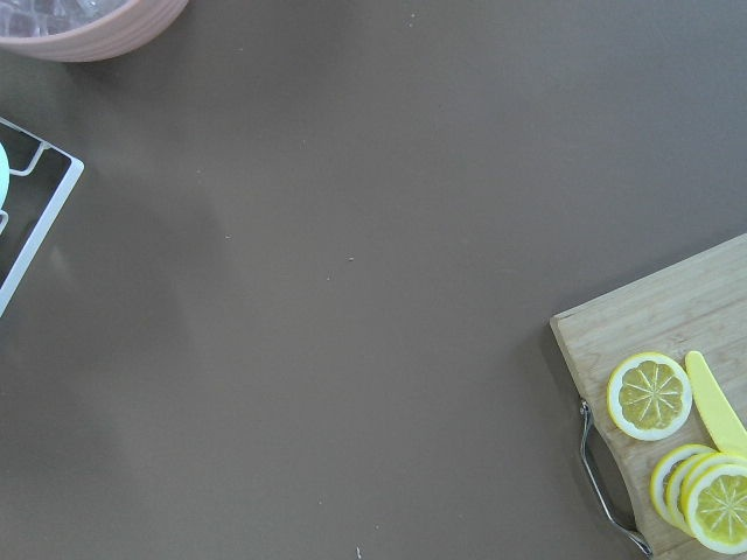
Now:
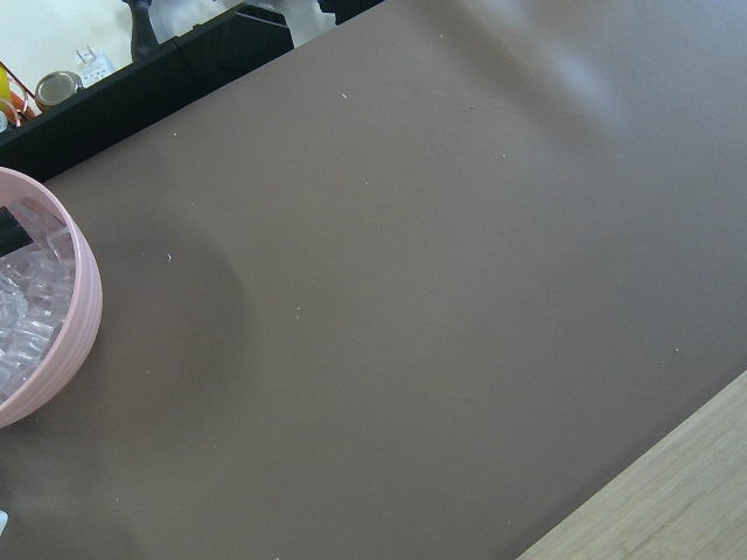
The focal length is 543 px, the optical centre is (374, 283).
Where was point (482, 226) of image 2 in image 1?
out of view
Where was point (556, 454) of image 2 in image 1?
[646, 220]
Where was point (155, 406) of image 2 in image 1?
[246, 88]
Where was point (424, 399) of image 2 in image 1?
[528, 140]
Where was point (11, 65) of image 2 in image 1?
out of view
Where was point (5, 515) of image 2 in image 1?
[81, 163]
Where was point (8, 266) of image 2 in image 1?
out of view
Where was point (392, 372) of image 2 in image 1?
[501, 106]
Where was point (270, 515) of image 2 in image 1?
[352, 217]
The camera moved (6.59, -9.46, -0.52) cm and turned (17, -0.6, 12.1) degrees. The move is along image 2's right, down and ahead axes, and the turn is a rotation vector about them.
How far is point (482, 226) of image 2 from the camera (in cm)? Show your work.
In image 1: out of view, so can't triangulate
Estimated depth ≈ 45.9 cm
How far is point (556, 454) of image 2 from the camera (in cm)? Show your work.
In image 1: (646, 220)
Lens distortion: small
Corrected for the turn = (646, 220) rotated by (-17, 0.6, -12.1) degrees = (649, 324)
Parallax in y = 324 - 454 = -130 px
Pixels from centre = 324 - 283 = 41 px
Depth = (focal length · move down - pixels from centre · move ahead) / parallax = (543 · (-9.46) - 41 · (-0.52)) / (-130) = (-5136.78 - (-21.32)) / (-130) = -5115.46 / (-130) = 39.3 cm
